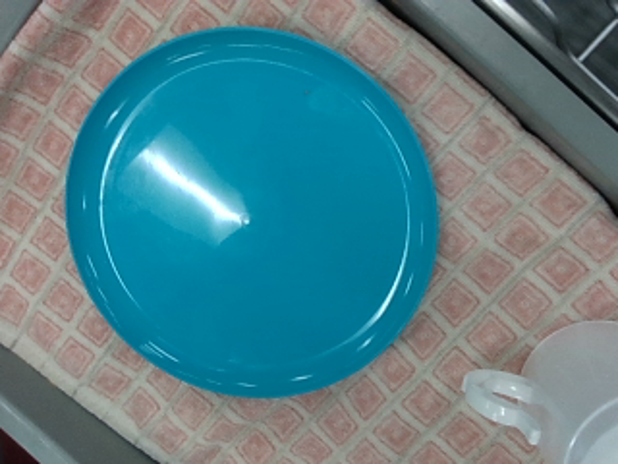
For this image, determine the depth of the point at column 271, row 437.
Around 31.5 cm.

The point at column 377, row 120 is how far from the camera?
Around 26.5 cm.

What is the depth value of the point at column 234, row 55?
Around 26.9 cm.

